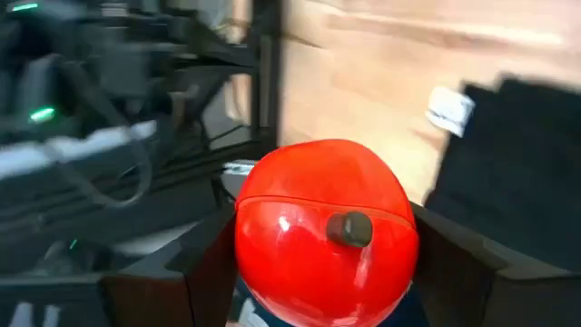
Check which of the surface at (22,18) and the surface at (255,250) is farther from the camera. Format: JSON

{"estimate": "surface at (22,18)"}

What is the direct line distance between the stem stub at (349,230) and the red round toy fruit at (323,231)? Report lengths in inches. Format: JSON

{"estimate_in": 0.4}

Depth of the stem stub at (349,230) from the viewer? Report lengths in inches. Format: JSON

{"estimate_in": 2.6}

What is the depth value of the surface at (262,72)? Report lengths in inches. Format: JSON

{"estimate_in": 19.4}

